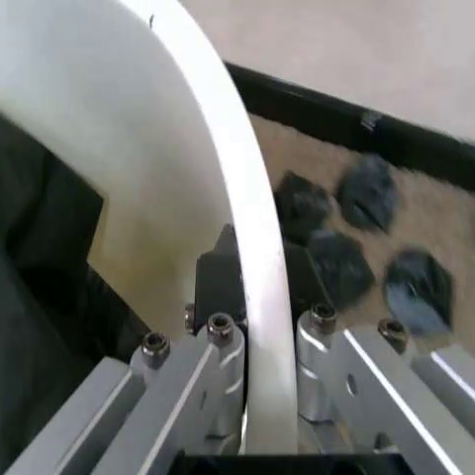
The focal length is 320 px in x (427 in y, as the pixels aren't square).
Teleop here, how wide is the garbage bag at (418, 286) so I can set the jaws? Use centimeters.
6.6 cm.
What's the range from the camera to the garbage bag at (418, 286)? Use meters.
0.331 m.
